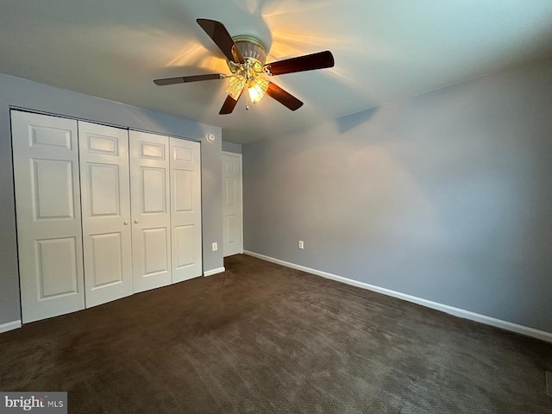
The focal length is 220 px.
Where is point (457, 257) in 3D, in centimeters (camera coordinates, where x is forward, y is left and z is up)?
(220, -183, -51)

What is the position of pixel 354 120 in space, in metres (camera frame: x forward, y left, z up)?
(2.86, -1.03, 1.14)

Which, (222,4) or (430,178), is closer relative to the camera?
(222,4)

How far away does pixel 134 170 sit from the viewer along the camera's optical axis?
8.75ft

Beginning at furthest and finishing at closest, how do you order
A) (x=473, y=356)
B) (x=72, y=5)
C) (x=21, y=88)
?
(x=21, y=88), (x=473, y=356), (x=72, y=5)

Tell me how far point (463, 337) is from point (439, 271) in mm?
633

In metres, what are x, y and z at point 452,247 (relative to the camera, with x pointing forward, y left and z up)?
(2.23, -1.80, -0.41)

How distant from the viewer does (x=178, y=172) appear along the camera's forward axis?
3.03 meters

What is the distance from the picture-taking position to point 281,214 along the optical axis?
3.85 metres

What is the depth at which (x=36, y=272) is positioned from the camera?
6.91ft

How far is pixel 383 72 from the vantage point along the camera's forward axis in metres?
1.93

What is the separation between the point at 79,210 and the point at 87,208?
0.22ft

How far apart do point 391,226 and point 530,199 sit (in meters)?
1.13

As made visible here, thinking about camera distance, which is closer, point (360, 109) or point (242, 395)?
point (242, 395)

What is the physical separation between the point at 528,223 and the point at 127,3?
3299 millimetres

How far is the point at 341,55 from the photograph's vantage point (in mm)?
1686

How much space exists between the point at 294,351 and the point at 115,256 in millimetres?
2268

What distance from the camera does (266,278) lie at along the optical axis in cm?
325

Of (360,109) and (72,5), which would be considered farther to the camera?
(360,109)

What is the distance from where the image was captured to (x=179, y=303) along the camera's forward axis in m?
2.49

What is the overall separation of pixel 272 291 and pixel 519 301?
237 centimetres

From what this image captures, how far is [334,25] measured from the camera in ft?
4.55

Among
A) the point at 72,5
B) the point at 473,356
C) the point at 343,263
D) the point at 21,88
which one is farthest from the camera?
the point at 343,263
